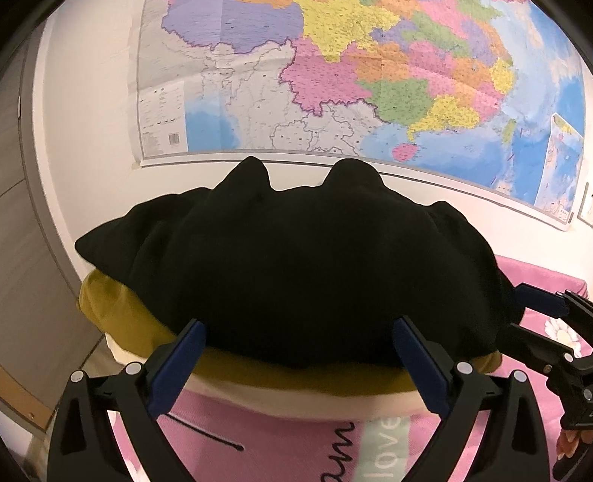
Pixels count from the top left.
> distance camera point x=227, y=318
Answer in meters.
0.120
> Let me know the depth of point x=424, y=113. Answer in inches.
9.6
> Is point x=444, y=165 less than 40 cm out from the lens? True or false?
True
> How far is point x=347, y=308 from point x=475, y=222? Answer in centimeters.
33.4
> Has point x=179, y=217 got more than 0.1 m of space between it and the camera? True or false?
True
